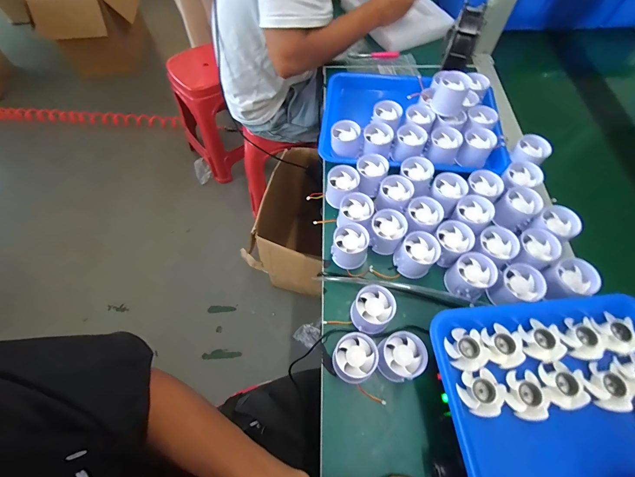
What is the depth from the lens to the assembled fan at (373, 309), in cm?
40.9
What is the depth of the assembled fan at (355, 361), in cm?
38.3
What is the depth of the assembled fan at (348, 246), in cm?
45.6
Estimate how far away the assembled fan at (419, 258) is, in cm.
44.3
